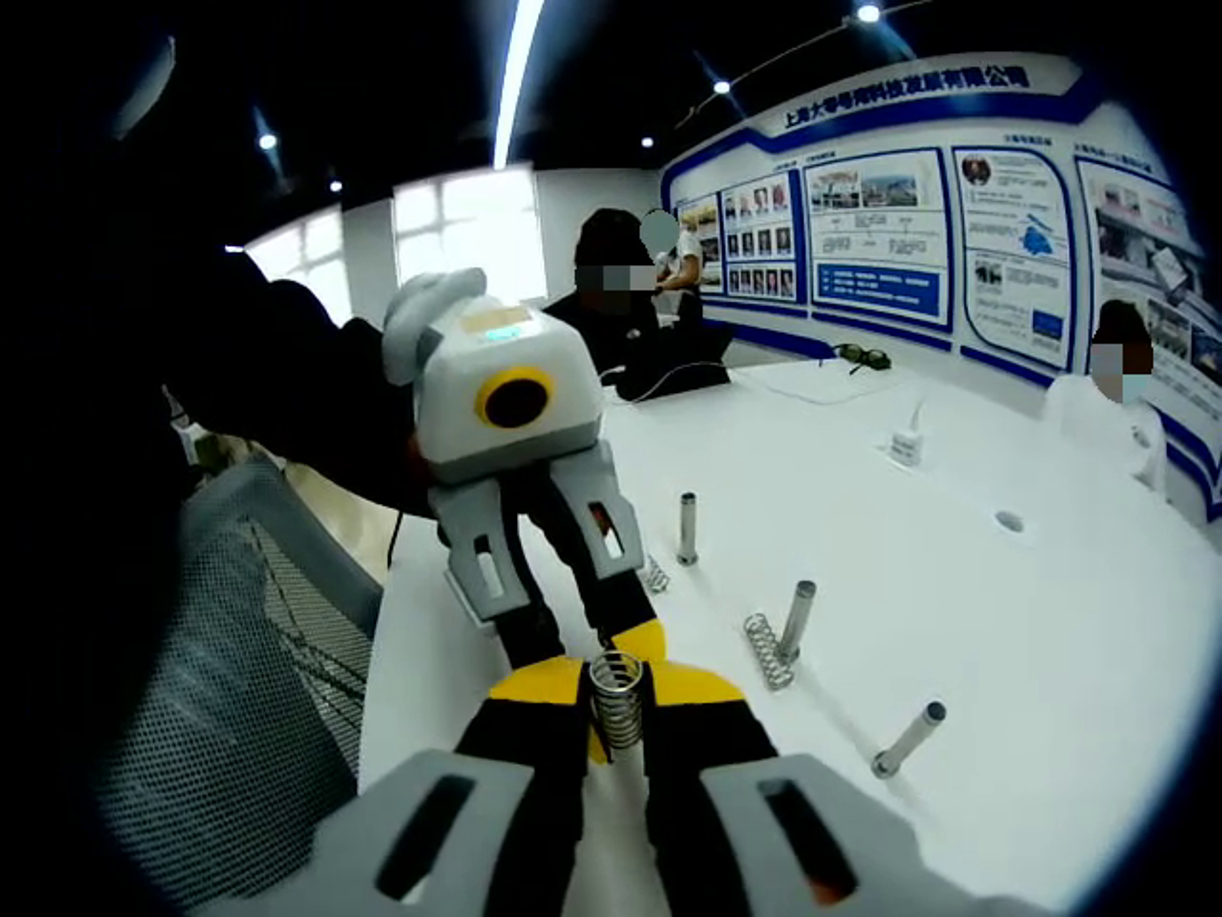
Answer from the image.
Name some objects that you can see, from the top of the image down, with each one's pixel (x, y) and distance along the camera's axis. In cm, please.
1. black laptop: [686, 356], 70.8 cm
2. black sunglasses: [877, 360], 83.2 cm
3. small white bottle: [905, 447], 39.4 cm
4. metal pin: [688, 553], 30.0 cm
5. metal pin: [804, 593], 18.6 cm

